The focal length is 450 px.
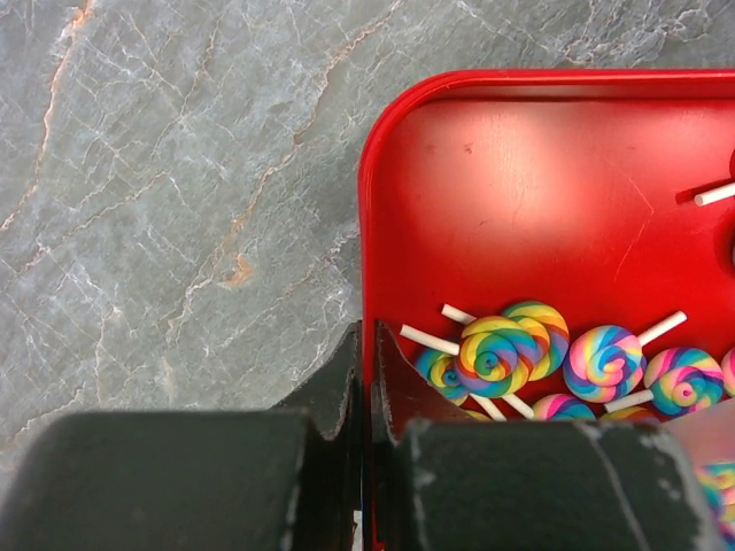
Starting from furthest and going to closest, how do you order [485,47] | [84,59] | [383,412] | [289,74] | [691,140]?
[84,59], [289,74], [485,47], [691,140], [383,412]

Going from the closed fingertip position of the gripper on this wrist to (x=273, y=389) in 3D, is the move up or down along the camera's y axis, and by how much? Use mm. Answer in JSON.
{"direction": "down", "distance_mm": 38}

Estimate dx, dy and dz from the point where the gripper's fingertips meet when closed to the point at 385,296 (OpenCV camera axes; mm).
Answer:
(5, -12, 5)

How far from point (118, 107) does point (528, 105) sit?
0.649ft

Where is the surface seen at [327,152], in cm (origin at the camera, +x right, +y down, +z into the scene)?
(-2.0, -5.5, 19.8)

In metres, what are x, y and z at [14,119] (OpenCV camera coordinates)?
(-0.195, -0.085, 0.241)

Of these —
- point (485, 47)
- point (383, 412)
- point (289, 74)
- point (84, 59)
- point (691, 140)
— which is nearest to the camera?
point (383, 412)

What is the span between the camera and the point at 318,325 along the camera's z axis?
0.213 metres

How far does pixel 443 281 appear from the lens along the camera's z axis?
0.501 feet

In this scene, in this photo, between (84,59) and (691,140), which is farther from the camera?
(84,59)

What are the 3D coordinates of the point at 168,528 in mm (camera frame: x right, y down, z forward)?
(-14, 17, 30)

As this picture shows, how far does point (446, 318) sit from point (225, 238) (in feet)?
0.394

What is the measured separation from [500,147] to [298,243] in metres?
0.104

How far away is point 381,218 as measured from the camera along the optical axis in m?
0.147

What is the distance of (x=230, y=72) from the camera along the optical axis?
0.204m

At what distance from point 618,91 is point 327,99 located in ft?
0.376

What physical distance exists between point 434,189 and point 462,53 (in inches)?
2.78

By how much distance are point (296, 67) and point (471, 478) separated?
19.9cm

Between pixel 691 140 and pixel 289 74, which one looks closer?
pixel 691 140

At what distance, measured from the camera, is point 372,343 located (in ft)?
0.400

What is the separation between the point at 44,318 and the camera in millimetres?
259

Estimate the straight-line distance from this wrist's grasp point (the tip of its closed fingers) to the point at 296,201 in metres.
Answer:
0.084

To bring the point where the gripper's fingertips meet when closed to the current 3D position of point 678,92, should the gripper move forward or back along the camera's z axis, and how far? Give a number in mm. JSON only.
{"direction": "back", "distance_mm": 24}

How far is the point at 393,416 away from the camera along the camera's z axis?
0.075 metres

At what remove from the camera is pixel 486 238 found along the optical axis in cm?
14.9

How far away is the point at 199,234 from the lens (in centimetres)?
22.2

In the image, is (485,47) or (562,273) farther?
(485,47)
